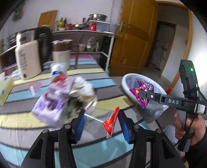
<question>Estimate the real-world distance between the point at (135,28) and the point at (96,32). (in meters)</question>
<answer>0.700 m</answer>
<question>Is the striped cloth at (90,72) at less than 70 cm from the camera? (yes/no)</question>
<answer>Yes</answer>
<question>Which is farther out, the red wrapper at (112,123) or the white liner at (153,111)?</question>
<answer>The white liner</answer>
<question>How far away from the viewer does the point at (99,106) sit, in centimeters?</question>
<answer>20.4 cm</answer>
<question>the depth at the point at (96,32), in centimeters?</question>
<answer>74.2 cm</answer>
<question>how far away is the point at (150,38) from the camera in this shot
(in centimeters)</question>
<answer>108.6 cm</answer>
